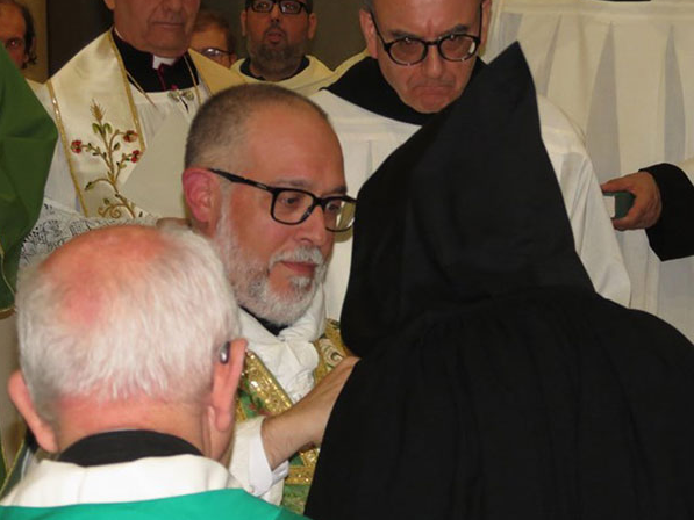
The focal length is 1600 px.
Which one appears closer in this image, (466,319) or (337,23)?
(466,319)

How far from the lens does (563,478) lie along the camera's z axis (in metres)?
2.26

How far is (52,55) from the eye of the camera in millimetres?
12803

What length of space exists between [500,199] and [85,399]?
739 millimetres

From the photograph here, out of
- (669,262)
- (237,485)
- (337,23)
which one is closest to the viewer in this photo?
(237,485)

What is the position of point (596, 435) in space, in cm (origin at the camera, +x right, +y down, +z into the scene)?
(36, 25, 227)

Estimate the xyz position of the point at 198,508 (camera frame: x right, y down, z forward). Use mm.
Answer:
(-175, 294, 1895)

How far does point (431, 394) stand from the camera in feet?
7.41

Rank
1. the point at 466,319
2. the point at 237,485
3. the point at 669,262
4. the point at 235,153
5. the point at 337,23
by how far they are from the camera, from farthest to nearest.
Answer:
1. the point at 337,23
2. the point at 669,262
3. the point at 235,153
4. the point at 466,319
5. the point at 237,485

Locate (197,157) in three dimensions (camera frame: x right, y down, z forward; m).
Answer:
(-0.33, -0.23, 3.52)

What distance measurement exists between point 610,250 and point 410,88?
693mm

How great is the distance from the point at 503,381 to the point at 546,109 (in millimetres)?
2411

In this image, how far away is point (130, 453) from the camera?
189 centimetres

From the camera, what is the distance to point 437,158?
235 centimetres

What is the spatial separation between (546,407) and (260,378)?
1.20 metres

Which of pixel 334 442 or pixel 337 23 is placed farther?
pixel 337 23

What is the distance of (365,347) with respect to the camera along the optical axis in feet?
8.25

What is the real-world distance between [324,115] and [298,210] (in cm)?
27

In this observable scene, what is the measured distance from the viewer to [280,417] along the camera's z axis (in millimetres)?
3014

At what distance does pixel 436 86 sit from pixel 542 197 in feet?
6.30

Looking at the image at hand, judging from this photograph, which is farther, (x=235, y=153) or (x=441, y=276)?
(x=235, y=153)

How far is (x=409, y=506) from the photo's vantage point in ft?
7.33

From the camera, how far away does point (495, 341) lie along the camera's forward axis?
2.30m
